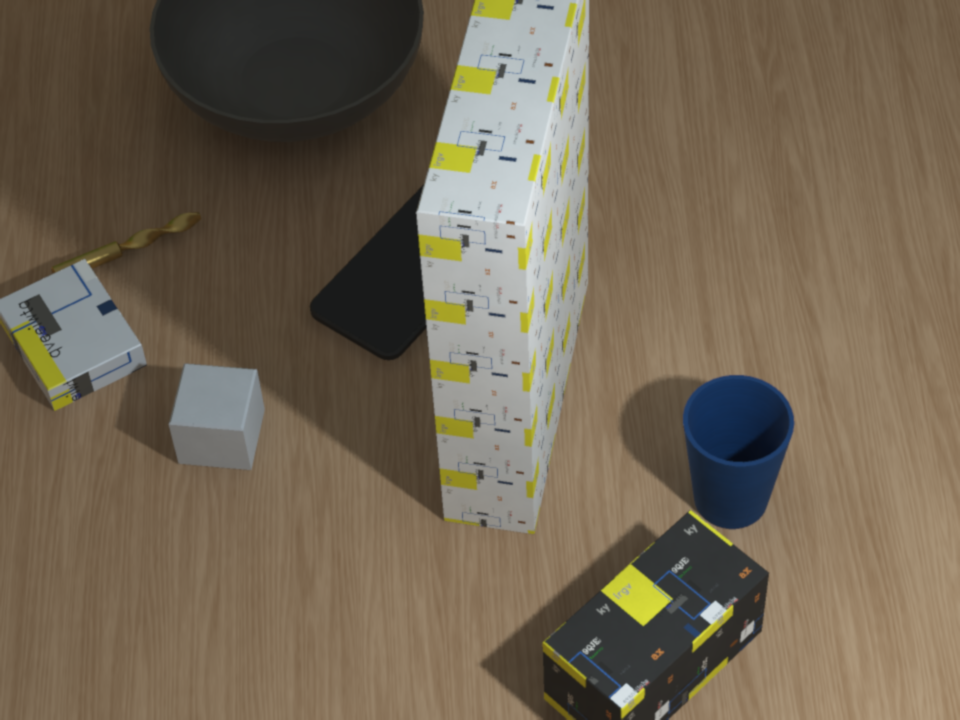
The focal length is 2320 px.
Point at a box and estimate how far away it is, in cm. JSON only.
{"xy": [70, 334], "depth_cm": 156.9}
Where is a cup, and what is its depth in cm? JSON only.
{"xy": [735, 435], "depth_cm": 148.9}
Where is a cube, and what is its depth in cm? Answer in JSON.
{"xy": [217, 416], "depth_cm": 149.6}
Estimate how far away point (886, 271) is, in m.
1.61
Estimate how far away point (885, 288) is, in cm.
159.9
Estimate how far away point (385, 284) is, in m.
1.61
